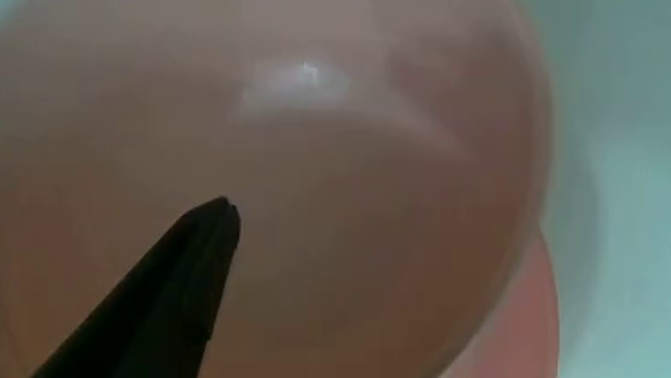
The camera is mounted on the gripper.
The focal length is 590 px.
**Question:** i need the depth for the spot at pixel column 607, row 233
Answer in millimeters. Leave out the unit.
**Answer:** 168

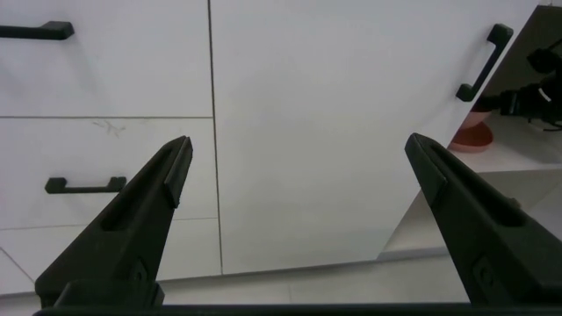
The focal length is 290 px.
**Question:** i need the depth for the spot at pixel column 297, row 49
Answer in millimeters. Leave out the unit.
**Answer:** 337

